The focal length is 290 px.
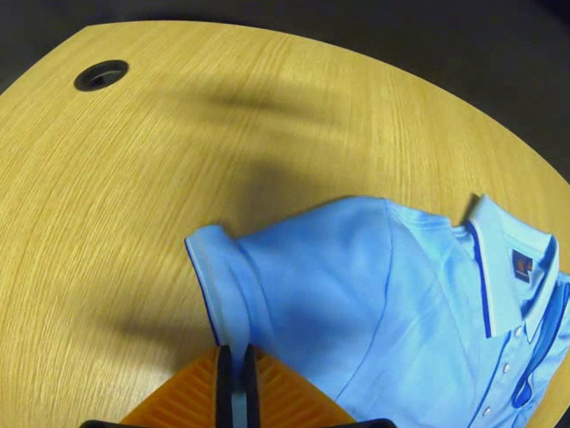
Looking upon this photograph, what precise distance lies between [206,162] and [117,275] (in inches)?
3.87

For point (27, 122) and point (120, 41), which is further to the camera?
point (120, 41)

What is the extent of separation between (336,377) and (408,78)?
346 mm

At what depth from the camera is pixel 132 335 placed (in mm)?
124

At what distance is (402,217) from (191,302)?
5.76 inches

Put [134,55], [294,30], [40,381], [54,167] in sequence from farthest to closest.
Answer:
[294,30]
[134,55]
[54,167]
[40,381]

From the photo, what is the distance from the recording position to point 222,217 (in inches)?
6.47

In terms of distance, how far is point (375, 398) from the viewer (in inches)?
5.04

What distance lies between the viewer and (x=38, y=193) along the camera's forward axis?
0.142m

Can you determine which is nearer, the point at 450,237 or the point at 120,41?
the point at 450,237

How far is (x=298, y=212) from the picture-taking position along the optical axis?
17.6cm

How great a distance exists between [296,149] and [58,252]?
0.585 feet

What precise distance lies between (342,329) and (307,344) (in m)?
0.022

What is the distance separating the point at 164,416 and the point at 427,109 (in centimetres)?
34.5

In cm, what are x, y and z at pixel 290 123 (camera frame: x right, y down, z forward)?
(0.6, -7.7, 20.5)

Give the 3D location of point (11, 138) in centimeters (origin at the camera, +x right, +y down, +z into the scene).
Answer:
(-23.8, -9.1, 15.6)

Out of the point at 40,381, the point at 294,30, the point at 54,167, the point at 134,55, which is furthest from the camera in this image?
the point at 294,30

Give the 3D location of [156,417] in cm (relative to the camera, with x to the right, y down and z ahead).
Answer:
(-4.0, 7.9, 6.4)

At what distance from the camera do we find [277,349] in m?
0.134

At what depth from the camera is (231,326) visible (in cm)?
13.0

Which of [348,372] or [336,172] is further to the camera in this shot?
[336,172]

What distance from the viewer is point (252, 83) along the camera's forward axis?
22.0cm

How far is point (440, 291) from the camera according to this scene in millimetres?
161
